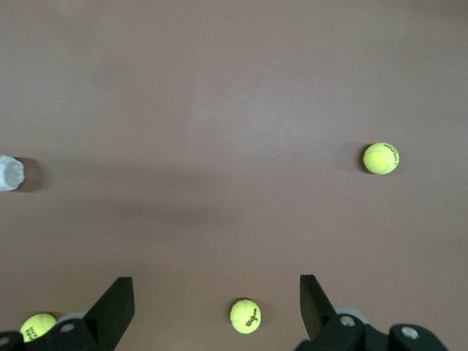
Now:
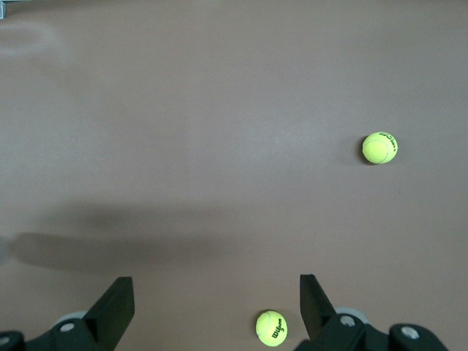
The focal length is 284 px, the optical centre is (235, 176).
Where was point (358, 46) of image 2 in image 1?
[380, 51]
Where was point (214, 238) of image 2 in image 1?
[202, 222]
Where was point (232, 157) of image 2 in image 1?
[233, 144]
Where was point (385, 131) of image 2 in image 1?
[390, 143]
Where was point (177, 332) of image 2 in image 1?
[151, 308]
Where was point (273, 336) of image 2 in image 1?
[247, 324]
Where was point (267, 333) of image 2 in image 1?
[241, 321]
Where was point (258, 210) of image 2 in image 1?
[250, 201]
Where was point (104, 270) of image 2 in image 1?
[85, 239]
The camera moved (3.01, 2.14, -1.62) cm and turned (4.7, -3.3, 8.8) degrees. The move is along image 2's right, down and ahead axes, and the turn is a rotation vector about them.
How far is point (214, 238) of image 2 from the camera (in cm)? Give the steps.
In image 1: (202, 222)
Lens distortion: small
Corrected for the turn = (202, 222) rotated by (-4.7, 3.3, -8.8) degrees = (227, 249)
Disparity in x = 227 - 214 = 13 px
Pixels from centre = 227 - 235 = -8 px
Depth = (focal length * move right - pixels from centre * move ahead) / disparity = (284 * 3.01 - (-8) * (-1.62)) / 13 = (854.84 - 12.96) / 13 = 841.88 / 13 = 64.8 cm
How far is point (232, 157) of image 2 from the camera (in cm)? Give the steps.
In image 1: (233, 144)
Lens distortion: small
Corrected for the turn = (233, 144) rotated by (-4.7, 3.3, -8.8) degrees = (246, 167)
Disparity in x = 246 - 232 = 14 px
Pixels from centre = 246 - 235 = 11 px
Depth = (focal length * move right - pixels from centre * move ahead) / disparity = (284 * 3.01 - 11 * (-1.62)) / 14 = (854.84 - (-17.82)) / 14 = 872.66 / 14 = 62.3 cm
